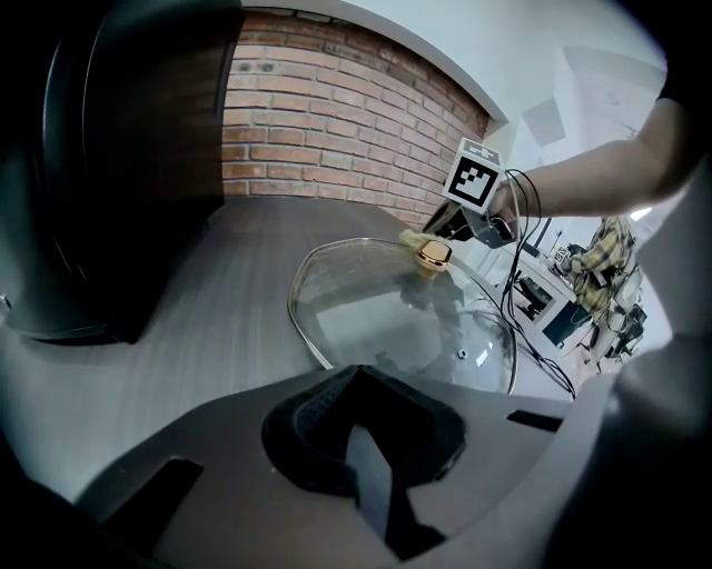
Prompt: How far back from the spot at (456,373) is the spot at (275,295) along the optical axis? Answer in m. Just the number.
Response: 0.039

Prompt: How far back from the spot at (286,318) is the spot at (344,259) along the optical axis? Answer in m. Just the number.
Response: 0.103

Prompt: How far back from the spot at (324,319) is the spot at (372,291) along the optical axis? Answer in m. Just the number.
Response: 0.048

